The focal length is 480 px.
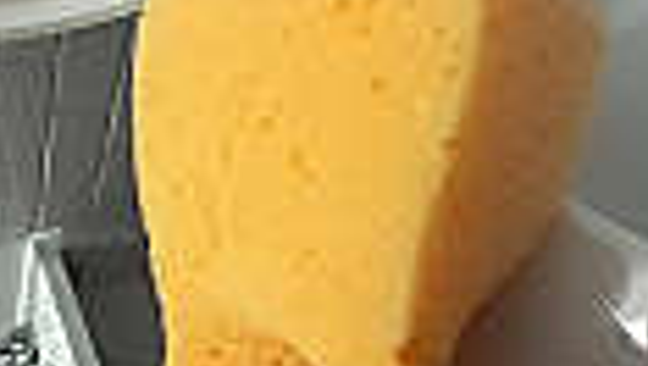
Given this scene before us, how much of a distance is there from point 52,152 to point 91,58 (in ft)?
0.507

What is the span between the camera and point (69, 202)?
0.718m

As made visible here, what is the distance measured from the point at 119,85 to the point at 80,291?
1.312 feet

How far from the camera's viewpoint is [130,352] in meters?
0.809

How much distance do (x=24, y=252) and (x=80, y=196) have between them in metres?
0.133

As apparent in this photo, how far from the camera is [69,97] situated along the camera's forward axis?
600 mm

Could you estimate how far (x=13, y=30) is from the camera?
23.1 cm

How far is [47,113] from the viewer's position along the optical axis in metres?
0.599

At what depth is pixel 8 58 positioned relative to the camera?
1.722 ft

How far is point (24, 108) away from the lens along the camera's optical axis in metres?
0.577

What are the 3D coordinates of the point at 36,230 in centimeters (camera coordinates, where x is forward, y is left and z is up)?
(72.0, 44.5, -7.3)

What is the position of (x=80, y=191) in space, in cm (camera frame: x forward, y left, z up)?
(71.5, 37.2, -1.3)

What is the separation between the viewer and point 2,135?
58.7 centimetres

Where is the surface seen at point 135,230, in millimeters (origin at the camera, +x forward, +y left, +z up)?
(817, 324, -81)

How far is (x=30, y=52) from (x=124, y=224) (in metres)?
0.360

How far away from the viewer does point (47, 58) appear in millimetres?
550
